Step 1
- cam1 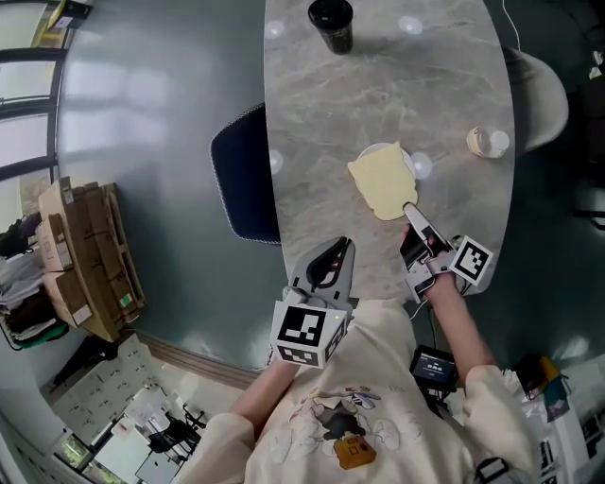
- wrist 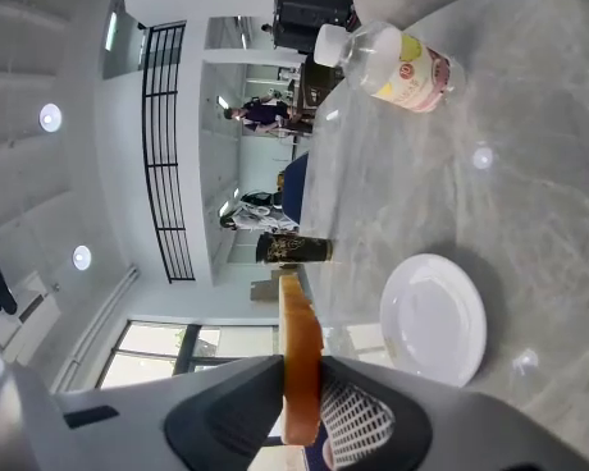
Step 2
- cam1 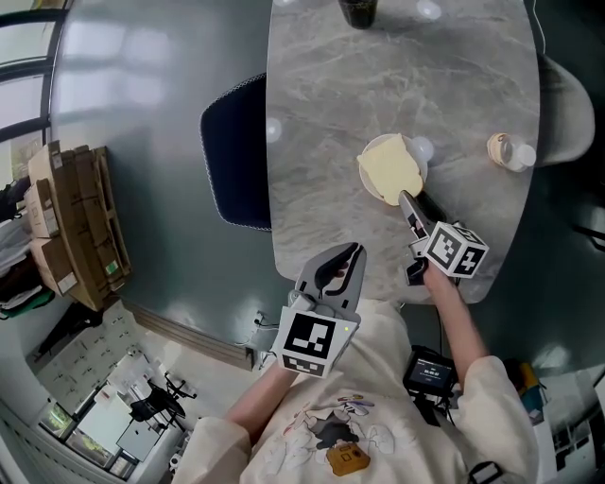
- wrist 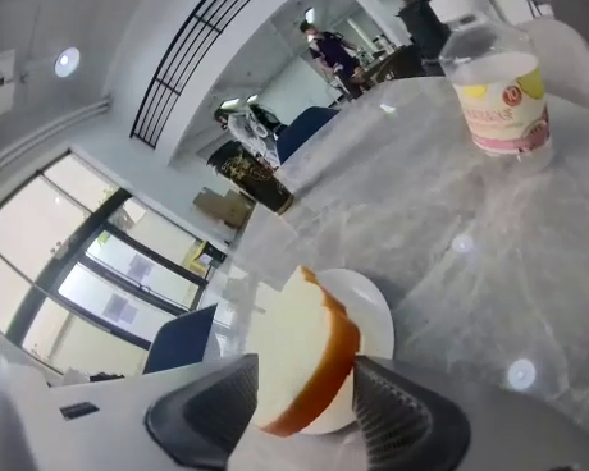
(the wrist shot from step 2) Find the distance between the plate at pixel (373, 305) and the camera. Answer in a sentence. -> That's 0.13 meters.
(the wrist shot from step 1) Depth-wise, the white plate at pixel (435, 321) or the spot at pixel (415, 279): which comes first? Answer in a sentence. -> The white plate at pixel (435, 321) sits closer.
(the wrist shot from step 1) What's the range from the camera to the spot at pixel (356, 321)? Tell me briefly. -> Somewhere near 0.36 meters.
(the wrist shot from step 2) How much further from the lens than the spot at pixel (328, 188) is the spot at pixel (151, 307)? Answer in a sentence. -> That's about 2.47 meters.
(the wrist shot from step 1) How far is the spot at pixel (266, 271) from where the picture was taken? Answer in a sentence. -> It's about 5.38 meters away.
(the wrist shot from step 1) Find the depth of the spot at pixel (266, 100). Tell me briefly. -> Roughly 2.41 meters.
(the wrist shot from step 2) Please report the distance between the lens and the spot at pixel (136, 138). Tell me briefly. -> 3.66 meters from the camera.
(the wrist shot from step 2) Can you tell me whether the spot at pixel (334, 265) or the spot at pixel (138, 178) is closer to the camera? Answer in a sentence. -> The closer one is the spot at pixel (334, 265).
